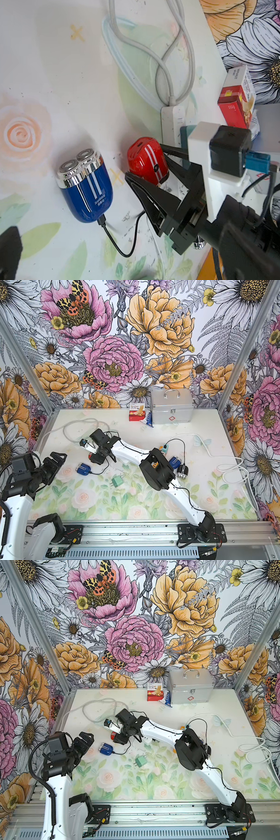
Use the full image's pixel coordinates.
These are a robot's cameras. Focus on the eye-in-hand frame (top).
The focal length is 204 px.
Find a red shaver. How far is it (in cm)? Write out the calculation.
Position in the image: (147, 158)
Edges: (129, 148), (168, 169)
Apparent size = sqrt((168 - 129)^2 + (169 - 148)^2) = 44 px
True size: about 6.3 cm
Distance from the camera = focal length * true size / apparent size = 204 * 6.3 / 44 = 29.2 cm
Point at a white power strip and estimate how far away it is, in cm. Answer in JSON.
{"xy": [172, 123], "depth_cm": 34.6}
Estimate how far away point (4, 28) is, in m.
0.20
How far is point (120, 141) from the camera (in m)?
0.29
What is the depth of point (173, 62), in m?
0.40
